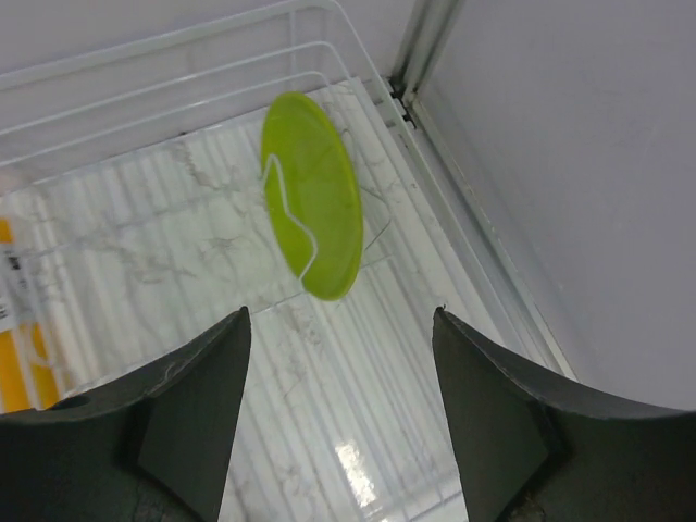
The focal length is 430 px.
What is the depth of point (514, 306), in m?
0.406
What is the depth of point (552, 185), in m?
0.352
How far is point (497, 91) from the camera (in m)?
0.365
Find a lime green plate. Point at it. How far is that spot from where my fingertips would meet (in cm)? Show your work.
Where the fingertips would meet: at (340, 321), depth ≈ 14.9 cm
Lime green plate: at (300, 138), depth ≈ 30.0 cm
Forward = object depth − fingertip depth = 30.0 − 14.9 = 15.1 cm
Right of the fingertips ≈ -3.0 cm
Down from the fingertips ≈ -10.8 cm
Distance = √(forward² + right² + down²) = √(15.1² + (-3.0)² + (-10.8)²) = 18.8 cm
